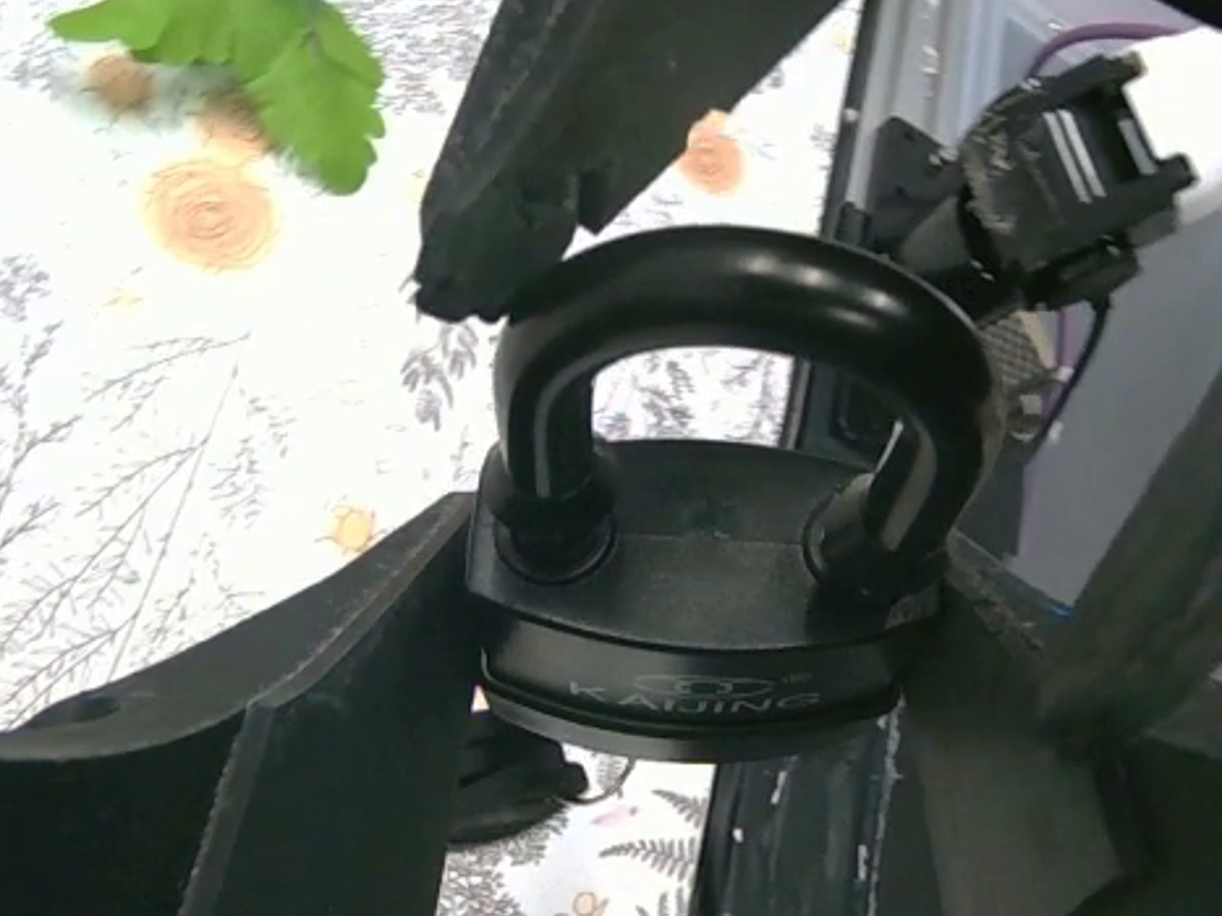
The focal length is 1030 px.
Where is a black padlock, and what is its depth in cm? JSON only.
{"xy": [705, 600], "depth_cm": 11.0}
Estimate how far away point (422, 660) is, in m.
0.115
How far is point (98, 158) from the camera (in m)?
0.337
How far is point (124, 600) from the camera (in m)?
0.297
